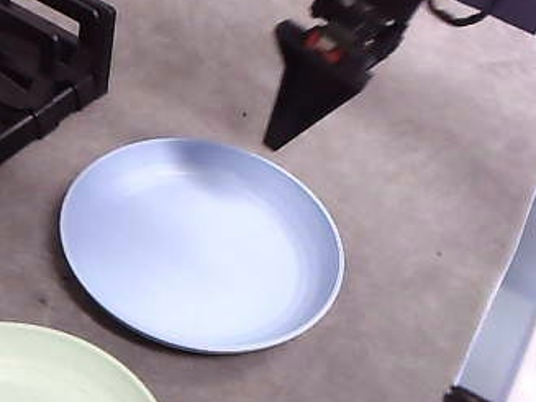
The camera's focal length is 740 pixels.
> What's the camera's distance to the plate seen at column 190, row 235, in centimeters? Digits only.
54.0
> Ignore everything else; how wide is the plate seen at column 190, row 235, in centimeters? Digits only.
19.9
